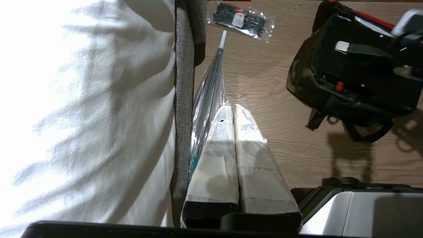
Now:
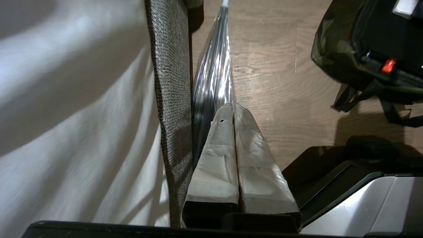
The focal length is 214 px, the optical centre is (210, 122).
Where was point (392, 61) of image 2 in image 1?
[341, 82]
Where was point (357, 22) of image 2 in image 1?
[312, 54]
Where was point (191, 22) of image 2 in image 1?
[195, 58]
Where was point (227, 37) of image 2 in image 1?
[222, 68]
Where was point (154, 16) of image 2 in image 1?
[178, 24]
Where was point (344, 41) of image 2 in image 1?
[306, 68]
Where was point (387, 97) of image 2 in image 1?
[347, 118]
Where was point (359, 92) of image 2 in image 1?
[325, 112]
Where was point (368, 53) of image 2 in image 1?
[323, 76]
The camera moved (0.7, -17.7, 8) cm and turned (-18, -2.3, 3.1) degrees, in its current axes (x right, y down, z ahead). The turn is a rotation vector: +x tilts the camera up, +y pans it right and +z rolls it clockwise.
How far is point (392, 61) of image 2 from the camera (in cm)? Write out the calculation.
Same point in image 1: (341, 82)
Lens distortion: too large to triangulate
Depth by eye ~ 40.9 cm
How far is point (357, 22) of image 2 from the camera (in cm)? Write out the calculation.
Same point in image 1: (312, 54)
Lens distortion: small
With the camera's turn undone = (312, 54) rotated by (18, 2.3, -3.1) degrees = (336, -42)
Shift in y = -42 - 22 = -64 px
Pixels from centre = -42 - 122 = -164 px
Depth = (focal length * move down - pixels from centre * move ahead) / shift = (214 * (-17.7) - (-164) * 8) / (-64) = (-3787.8 - (-1312)) / (-64) = -2475.8 / (-64) = 38.7 cm
